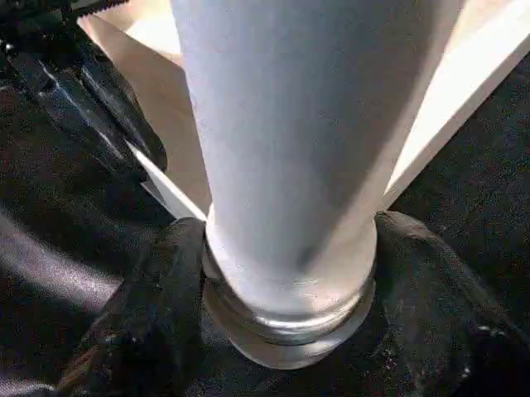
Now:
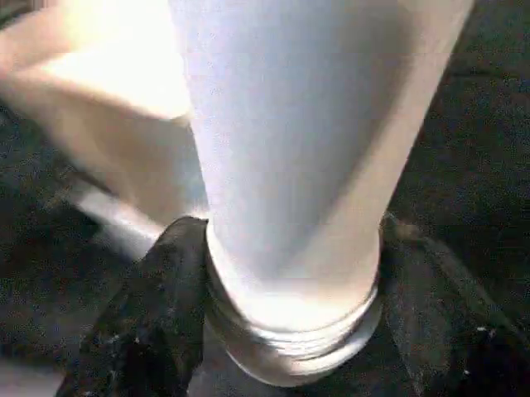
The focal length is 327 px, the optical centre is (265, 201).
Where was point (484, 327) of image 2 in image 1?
on the gripper
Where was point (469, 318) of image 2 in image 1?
on the gripper
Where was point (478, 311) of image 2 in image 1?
on the gripper
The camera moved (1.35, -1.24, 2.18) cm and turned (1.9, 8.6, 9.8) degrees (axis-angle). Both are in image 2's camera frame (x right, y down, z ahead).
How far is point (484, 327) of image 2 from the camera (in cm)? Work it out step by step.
In image 1: it moves with the camera, so can't triangulate
Estimated depth ≈ 5.8 cm
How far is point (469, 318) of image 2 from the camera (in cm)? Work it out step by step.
In image 1: it moves with the camera, so can't triangulate
Estimated depth ≈ 6.1 cm
